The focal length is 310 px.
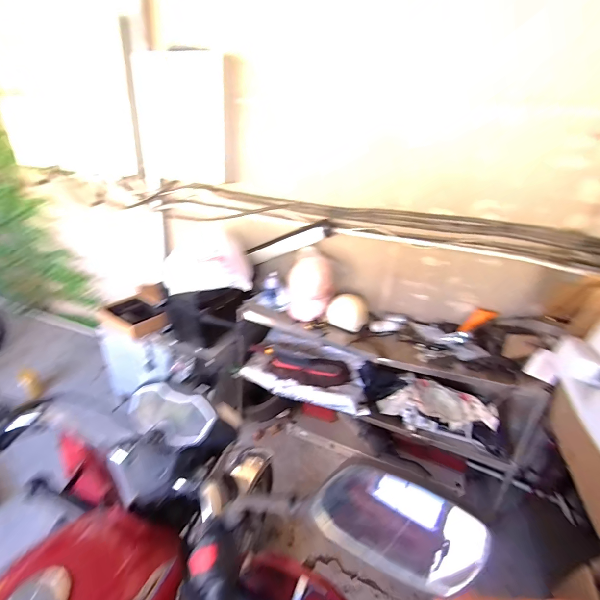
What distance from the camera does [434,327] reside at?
159.4 cm

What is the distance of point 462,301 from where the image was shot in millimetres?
1659

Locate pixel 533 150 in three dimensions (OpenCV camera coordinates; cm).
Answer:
(90.2, -58.0, 120.2)

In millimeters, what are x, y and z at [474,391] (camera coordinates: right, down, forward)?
(873, 458, 1555)

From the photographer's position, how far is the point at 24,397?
195.5cm

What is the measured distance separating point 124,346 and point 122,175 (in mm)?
1184

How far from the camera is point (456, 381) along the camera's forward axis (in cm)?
155.6

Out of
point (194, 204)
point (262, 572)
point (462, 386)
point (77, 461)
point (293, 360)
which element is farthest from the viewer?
point (194, 204)

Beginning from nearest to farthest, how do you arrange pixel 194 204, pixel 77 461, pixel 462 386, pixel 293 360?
pixel 77 461
pixel 462 386
pixel 293 360
pixel 194 204

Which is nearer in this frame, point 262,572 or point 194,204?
point 262,572

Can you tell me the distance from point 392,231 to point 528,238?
0.601 m

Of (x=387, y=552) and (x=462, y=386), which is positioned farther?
(x=462, y=386)

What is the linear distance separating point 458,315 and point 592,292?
0.592 metres

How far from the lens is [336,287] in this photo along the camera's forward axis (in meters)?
1.813

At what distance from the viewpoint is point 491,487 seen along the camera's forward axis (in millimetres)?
1645

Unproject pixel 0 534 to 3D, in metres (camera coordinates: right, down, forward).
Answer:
(-1.346, 1.055, 1.396)

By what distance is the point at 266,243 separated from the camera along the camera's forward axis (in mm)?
1862

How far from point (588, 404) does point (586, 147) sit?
0.977 meters

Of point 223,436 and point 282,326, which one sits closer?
point 223,436

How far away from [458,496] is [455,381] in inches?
22.78

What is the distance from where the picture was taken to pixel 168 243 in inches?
86.05

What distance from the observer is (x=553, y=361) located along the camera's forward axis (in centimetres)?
118.9

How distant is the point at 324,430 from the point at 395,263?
3.444 feet
